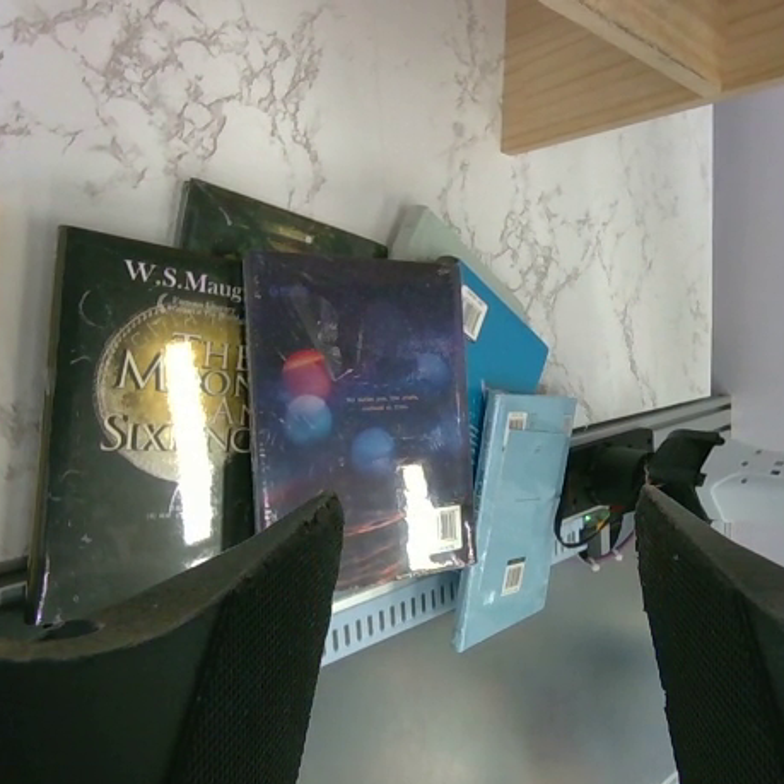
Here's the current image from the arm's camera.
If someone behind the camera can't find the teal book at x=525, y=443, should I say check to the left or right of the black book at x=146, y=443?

right

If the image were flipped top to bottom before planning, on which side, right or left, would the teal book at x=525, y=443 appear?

right

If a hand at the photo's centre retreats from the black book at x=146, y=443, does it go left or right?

right

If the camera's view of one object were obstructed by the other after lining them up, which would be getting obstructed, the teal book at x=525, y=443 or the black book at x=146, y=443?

the teal book

